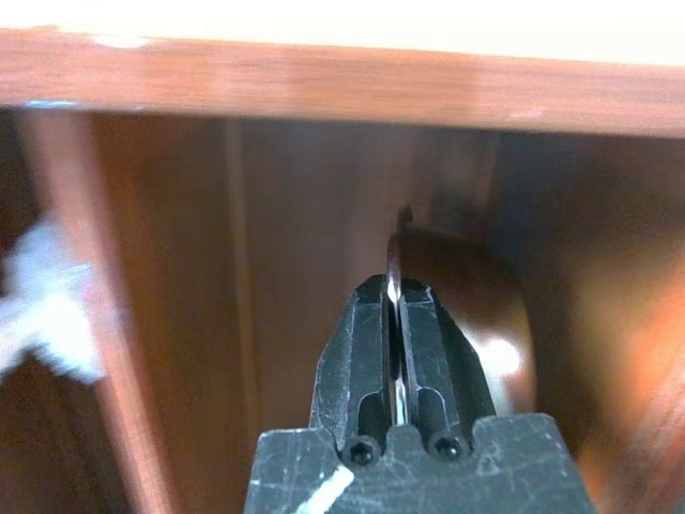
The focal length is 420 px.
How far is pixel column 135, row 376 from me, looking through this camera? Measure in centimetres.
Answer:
Looks like 11.8 cm.
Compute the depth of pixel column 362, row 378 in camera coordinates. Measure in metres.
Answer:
It's about 0.074 m away.
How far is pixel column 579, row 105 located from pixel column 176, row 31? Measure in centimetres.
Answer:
approx 7.7 cm
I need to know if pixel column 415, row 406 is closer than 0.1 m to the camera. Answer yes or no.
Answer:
Yes
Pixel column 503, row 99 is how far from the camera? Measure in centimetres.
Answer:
Approximately 8.0 cm.
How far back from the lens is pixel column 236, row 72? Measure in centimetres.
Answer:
Roughly 7.4 cm from the viewpoint.
